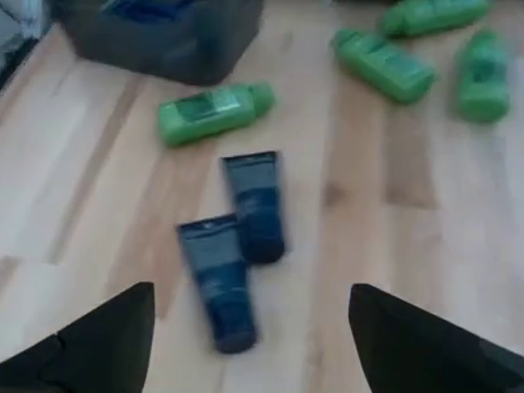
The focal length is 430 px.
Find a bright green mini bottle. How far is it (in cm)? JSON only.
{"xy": [222, 109], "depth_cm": 34.9}
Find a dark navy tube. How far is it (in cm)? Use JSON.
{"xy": [207, 236], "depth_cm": 29.4}
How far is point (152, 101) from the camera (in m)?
0.402
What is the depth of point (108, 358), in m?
0.072
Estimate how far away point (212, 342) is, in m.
0.262
